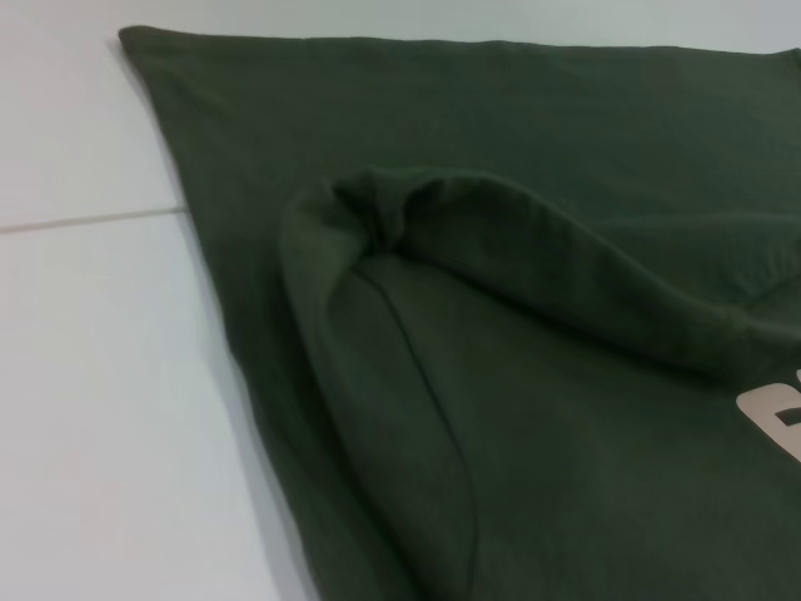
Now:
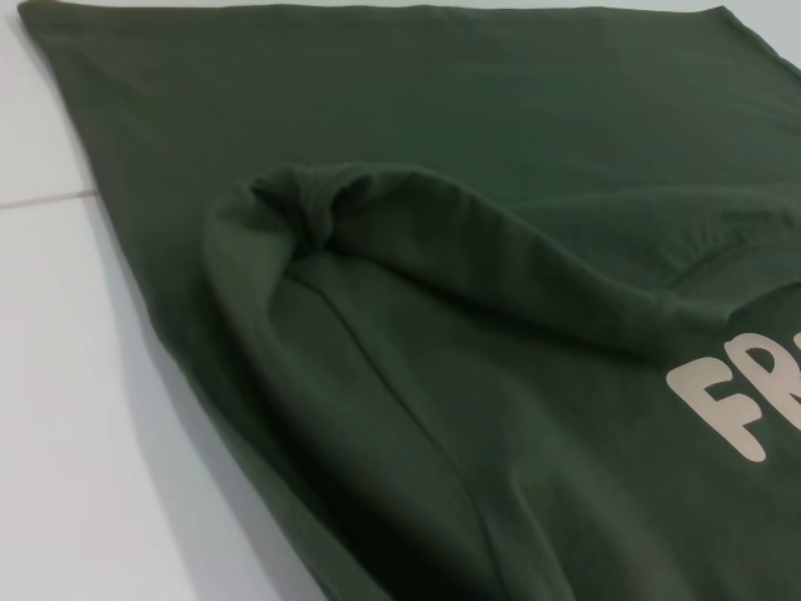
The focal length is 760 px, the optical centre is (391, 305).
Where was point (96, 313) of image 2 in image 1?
[184, 317]
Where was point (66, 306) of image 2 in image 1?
[157, 309]
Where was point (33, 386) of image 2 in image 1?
[124, 381]
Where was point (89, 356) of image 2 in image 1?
[176, 356]
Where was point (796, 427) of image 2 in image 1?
out of view
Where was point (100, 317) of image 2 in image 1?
[187, 321]
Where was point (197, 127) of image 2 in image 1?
[280, 149]
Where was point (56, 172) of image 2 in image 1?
[150, 186]
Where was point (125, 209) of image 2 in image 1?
[212, 223]
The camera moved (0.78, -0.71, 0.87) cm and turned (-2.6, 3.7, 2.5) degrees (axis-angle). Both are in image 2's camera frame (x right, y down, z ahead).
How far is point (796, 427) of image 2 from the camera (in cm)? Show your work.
Same point in image 1: out of view, so can't triangulate
Depth by eye ≈ 29.5 cm
